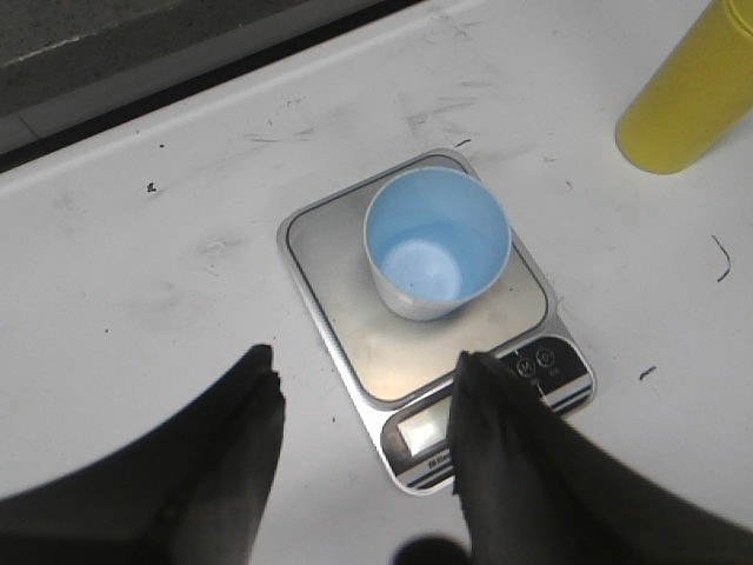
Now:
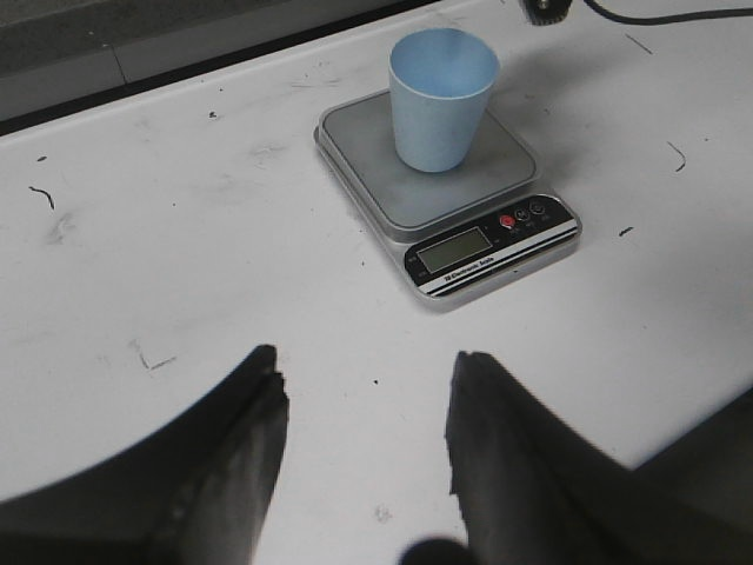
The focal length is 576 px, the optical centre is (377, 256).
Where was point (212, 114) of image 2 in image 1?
[151, 187]
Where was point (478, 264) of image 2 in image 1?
hidden
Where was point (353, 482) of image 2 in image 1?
out of view
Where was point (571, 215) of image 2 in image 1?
[585, 368]
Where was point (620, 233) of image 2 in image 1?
[641, 376]
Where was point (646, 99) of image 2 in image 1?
[691, 164]
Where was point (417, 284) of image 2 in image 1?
[395, 472]
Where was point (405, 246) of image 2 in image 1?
[383, 415]
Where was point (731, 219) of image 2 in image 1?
out of view
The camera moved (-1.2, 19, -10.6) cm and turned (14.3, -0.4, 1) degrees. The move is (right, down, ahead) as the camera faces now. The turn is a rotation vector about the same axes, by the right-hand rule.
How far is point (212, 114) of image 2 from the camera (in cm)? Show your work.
Same point in image 1: (151, 187)
Lens distortion: small
Without the rotation = (151, 187) rotated by (-14.3, 0.4, -1) degrees = (155, 335)
Disparity in y = 335 - 114 = 221 px
Pixels from centre = 335 - 256 = 79 px
Depth = (focal length * move down - pixels from centre * move ahead) / disparity = (576 * 19 - 79 * (-10.6)) / 221 = (10944 - (-837.4)) / 221 = 11781.4 / 221 = 53.3 cm
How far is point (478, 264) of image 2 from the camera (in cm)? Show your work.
Same point in image 1: hidden, so can't triangulate
Depth ~ 41.9 cm
